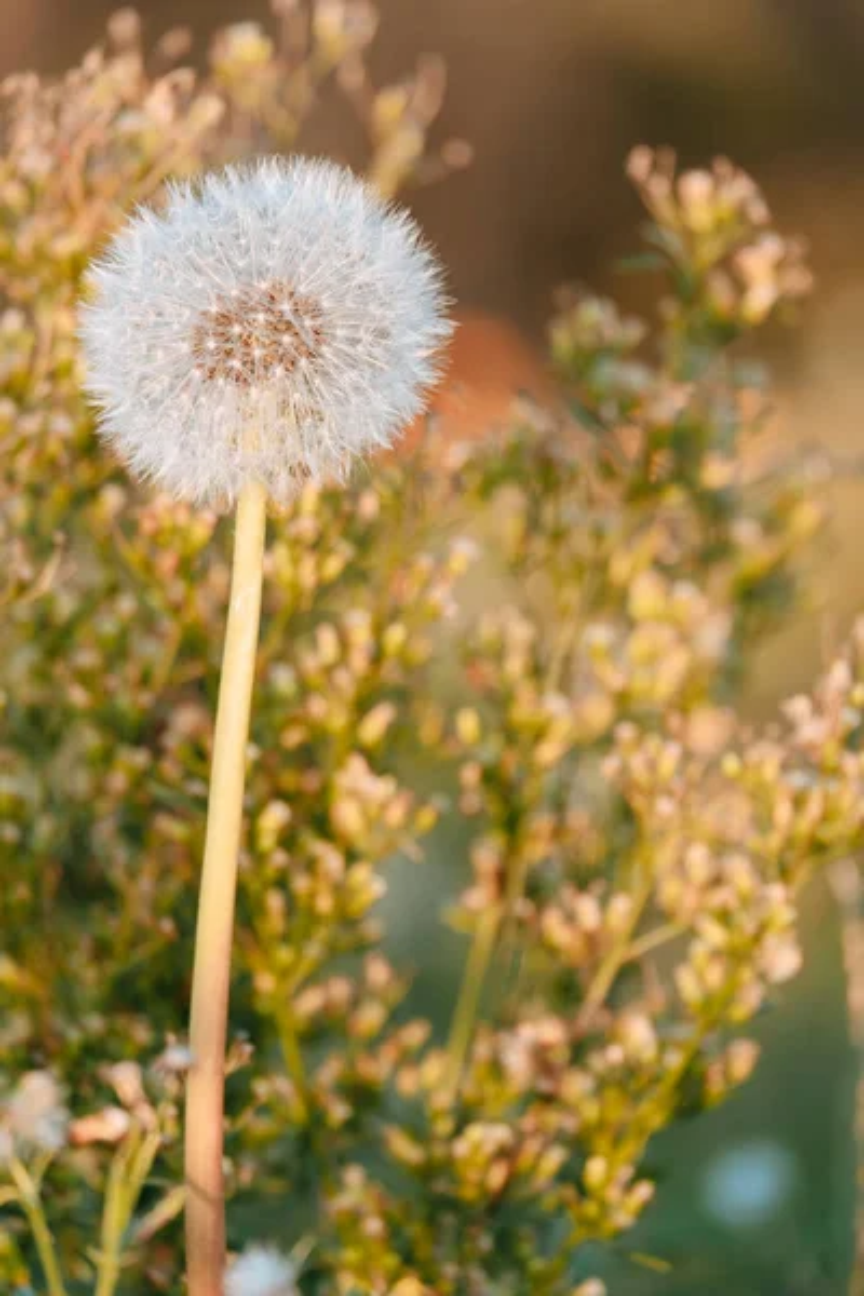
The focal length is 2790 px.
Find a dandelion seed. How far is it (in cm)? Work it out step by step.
Position in the image: (260, 329)
Endpoints: (104, 411), (424, 247)
Apparent span = √((424 − 104)² + (411 − 247)²) = 360 px
True span ≈ 4.4 cm
Depth = focal length × true span / apparent span = 2790 × 4.4 / 360 = 34.1 cm
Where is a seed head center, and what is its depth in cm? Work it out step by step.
Position in the image: (258, 335)
Endpoints: (193, 353), (320, 316)
Apparent span = √((320 − 193)² + (353 − 316)²) = 132 px
True span ≈ 1.6 cm
Depth = focal length × true span / apparent span = 2790 × 1.6 / 132 = 33.8 cm
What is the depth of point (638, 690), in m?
0.445
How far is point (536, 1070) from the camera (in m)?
0.436
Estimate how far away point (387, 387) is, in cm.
34.4
